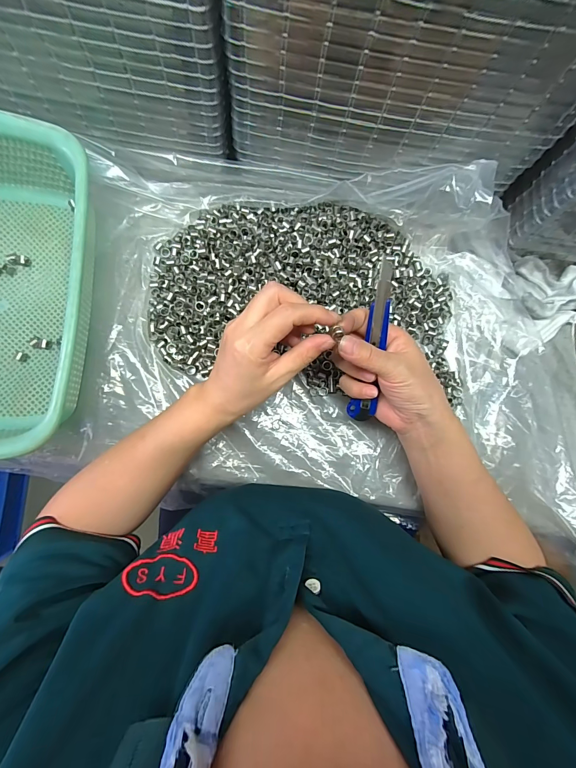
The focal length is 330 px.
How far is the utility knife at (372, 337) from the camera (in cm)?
27.9
